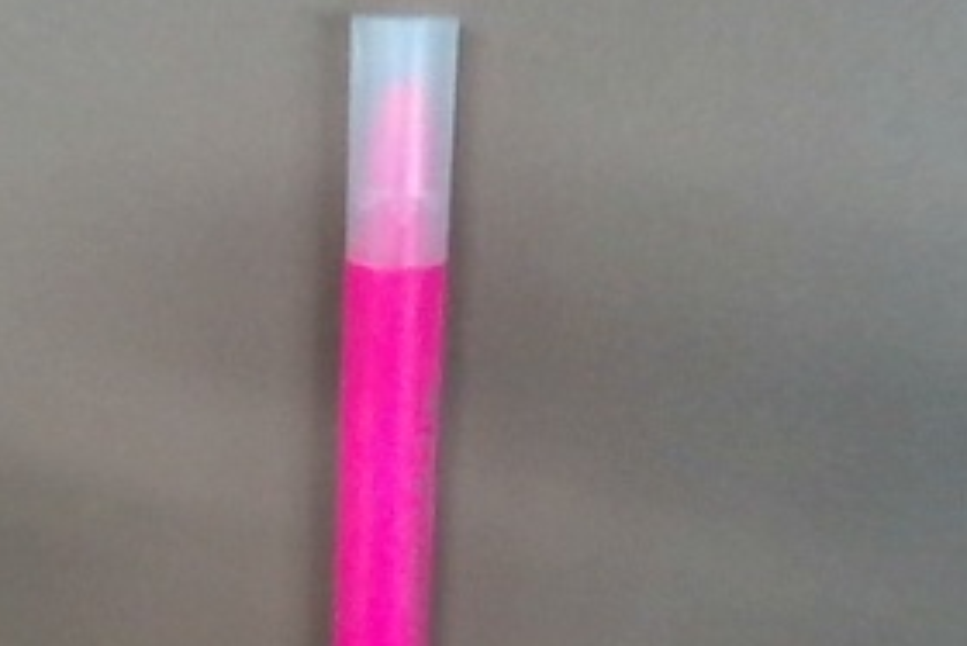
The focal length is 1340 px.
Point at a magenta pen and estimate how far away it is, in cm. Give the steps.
Position in the image: (398, 53)
Edges: (338, 422), (438, 425)
Span in the image = √((438 − 338)² + (425 − 422)²) = 100 px
Physical span ≈ 1.5 cm
Depth = focal length × physical span / span in the image = 1340 × 1.5 / 100 = 20.1 cm
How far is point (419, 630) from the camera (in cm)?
22.0
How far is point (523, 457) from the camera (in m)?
0.22
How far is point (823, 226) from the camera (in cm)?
20.4
